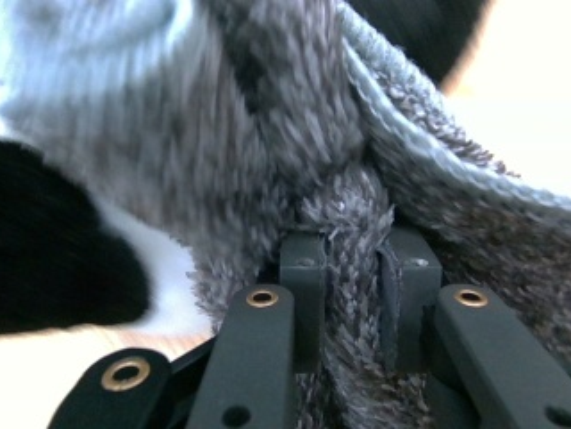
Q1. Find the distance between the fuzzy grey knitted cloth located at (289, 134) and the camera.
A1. About 0.082 m

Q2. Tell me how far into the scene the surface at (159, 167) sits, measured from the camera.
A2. About 0.076 m

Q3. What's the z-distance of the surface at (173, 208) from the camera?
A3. About 0.081 m

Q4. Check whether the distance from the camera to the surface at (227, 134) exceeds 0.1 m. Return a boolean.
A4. False

